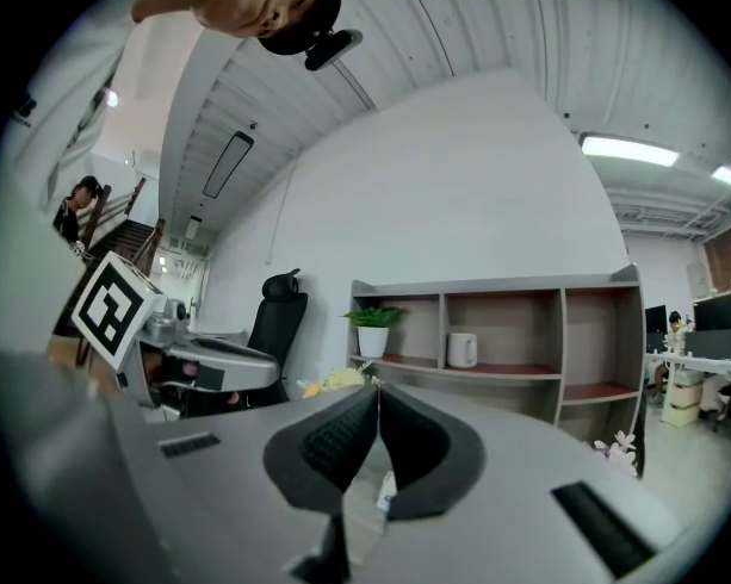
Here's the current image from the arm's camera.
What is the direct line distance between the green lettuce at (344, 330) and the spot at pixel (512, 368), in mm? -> This photo doesn't show any green lettuce.
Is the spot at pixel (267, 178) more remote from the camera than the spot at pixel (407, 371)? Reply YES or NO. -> YES
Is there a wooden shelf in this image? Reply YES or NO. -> YES
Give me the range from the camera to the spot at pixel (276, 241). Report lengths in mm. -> about 1349 mm
